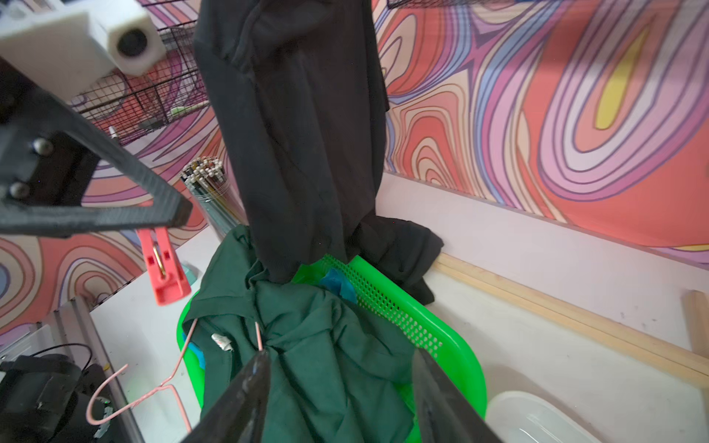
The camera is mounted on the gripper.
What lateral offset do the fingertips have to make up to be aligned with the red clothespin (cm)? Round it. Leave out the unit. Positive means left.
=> 10
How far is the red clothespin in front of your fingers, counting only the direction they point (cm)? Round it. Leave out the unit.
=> 5
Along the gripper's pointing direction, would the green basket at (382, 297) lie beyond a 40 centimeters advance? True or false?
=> false
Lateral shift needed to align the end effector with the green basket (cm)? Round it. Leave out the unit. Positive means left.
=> -6
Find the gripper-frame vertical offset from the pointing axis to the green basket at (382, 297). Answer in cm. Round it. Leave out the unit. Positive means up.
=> -17
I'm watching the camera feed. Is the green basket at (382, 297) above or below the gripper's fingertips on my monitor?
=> above
